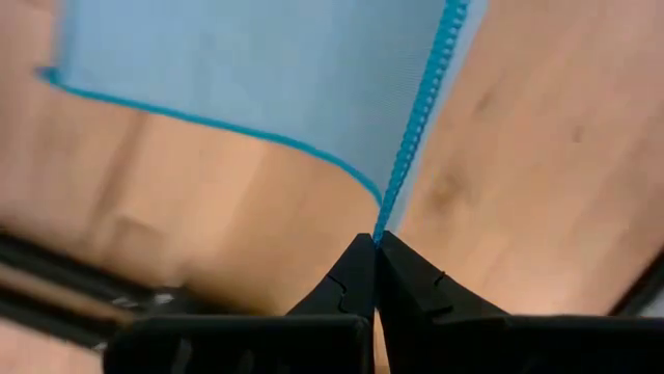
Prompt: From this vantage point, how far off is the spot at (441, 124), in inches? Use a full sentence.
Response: The spot at (441, 124) lies at roughly 11.0 inches from the camera.

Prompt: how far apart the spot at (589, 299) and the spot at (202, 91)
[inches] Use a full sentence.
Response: The estimated distance from the spot at (202, 91) to the spot at (589, 299) is 16.3 inches.

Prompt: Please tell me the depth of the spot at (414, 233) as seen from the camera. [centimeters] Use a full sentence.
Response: From the viewpoint of this photo, the spot at (414, 233) is 30.8 centimeters away.

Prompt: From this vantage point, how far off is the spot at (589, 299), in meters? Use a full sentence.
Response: Looking through the camera, the spot at (589, 299) is about 0.334 meters away.

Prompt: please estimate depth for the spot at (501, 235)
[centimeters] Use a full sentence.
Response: The spot at (501, 235) is at a depth of 31.1 centimeters.

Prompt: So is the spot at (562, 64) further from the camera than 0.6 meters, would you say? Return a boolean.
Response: false

